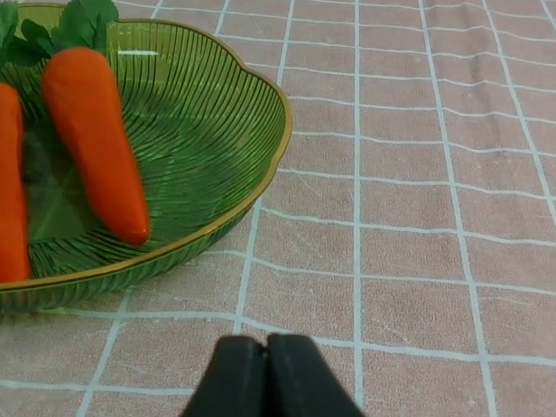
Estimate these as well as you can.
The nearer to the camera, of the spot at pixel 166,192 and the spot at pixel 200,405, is the spot at pixel 200,405.
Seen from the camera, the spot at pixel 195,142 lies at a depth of 43 cm.
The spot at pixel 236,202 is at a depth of 36 cm.
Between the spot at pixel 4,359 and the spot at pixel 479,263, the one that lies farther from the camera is the spot at pixel 479,263.
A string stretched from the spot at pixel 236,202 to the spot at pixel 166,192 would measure 5 cm.
